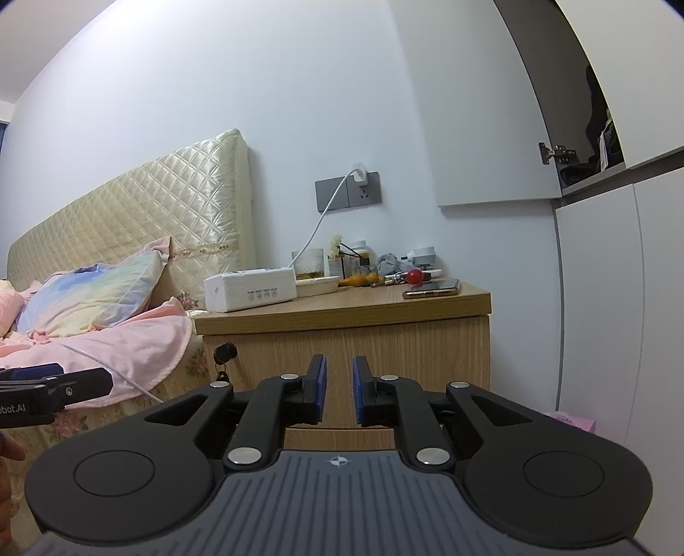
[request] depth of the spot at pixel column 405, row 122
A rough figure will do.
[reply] Around 77 centimetres.
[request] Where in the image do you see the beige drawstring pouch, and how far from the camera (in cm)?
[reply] Not in the image.
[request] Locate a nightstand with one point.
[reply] column 342, row 312
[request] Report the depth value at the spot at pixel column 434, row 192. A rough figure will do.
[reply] Around 76 centimetres.
